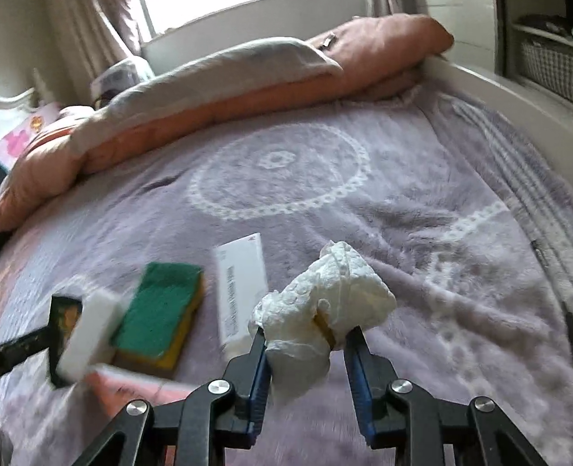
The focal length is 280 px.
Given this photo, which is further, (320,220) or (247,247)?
(320,220)

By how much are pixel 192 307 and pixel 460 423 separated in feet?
0.718

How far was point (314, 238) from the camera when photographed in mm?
266

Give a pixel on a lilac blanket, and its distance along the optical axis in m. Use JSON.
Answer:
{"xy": [392, 224], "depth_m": 0.255}

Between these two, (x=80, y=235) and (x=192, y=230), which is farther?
(x=80, y=235)

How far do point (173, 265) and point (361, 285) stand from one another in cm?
19.6

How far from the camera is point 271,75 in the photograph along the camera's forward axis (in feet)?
1.792

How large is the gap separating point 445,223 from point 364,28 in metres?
0.695

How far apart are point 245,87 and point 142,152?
310 mm

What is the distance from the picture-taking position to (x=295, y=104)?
57.4cm

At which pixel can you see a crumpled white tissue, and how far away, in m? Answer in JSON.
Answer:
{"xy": [324, 300], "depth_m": 0.105}

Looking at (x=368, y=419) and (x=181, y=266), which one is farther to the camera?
(x=181, y=266)

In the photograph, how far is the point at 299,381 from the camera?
0.314 ft

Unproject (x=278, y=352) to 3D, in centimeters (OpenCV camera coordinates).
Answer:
(-0.3, 4.3, 9.4)

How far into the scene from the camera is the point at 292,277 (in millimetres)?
235

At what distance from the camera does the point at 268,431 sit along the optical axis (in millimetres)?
142

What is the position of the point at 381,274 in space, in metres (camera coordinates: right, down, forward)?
(0.075, 0.032, 0.209)

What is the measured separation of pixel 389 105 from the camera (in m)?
0.506

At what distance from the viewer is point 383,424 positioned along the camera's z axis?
0.195ft
